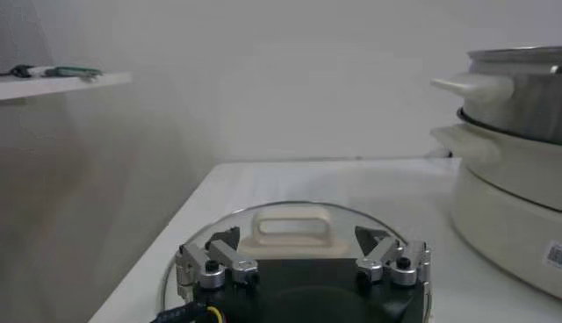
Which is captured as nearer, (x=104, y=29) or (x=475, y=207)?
(x=475, y=207)

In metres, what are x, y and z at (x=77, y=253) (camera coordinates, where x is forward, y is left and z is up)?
(0.829, 0.588, -0.251)

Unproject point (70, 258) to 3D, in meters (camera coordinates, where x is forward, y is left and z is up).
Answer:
(0.839, 0.615, -0.269)

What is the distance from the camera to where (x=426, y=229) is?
381 mm

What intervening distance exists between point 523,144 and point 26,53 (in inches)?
35.34

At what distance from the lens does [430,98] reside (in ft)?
1.949

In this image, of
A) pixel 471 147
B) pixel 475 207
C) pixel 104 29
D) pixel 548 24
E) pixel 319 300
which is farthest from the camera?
pixel 104 29

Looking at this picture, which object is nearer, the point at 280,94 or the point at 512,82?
the point at 512,82

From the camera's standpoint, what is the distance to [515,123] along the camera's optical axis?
0.844ft

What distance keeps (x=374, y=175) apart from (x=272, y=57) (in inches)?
12.39

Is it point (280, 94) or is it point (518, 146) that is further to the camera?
point (280, 94)

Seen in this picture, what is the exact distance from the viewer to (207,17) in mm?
578

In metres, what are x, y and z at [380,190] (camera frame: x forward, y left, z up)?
(0.501, -0.172, -0.041)

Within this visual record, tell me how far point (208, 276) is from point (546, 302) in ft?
1.004

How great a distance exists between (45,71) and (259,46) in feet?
1.225

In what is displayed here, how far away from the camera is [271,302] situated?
0.132m

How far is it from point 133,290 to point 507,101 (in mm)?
412

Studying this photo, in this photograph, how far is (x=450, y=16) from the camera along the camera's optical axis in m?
0.538

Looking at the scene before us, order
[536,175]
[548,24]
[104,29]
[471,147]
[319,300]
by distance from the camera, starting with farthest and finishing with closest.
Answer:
[104,29], [548,24], [471,147], [536,175], [319,300]

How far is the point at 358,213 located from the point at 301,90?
305 millimetres

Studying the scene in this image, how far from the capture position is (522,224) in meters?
0.263

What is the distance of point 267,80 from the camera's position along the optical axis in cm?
61.2

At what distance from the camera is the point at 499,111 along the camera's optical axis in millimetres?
270
